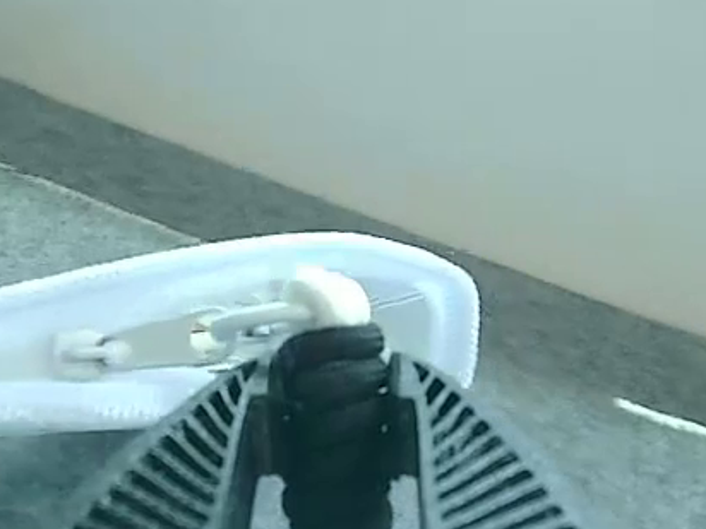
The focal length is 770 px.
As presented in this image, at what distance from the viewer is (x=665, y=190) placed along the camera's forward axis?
451 millimetres

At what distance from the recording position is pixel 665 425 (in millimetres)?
413

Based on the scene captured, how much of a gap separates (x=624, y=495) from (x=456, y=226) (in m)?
0.191

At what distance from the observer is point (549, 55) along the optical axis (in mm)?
427

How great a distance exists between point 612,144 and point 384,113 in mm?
135

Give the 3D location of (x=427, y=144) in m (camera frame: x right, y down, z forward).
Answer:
(0.045, -0.073, 0.465)

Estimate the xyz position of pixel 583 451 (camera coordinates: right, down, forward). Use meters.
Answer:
(0.111, 0.090, 0.375)

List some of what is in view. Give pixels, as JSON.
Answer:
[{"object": "black braided cord knot", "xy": [335, 456]}]

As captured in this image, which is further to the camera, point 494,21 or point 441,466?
point 494,21

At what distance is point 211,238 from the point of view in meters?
0.433

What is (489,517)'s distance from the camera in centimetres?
9.2

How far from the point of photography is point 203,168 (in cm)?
49.6

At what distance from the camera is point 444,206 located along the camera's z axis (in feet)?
1.578

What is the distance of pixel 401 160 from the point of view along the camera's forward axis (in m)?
0.472

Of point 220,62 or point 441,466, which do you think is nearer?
point 441,466

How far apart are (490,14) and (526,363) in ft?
0.636

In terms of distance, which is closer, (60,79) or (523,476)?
(523,476)

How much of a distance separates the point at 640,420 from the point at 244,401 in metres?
0.339
